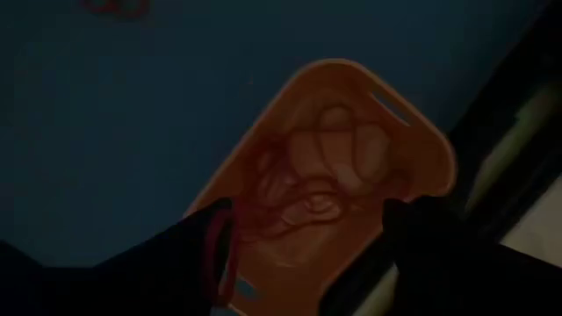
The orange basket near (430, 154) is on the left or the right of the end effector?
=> Right.
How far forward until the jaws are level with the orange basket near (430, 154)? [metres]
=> 0.054 metres.
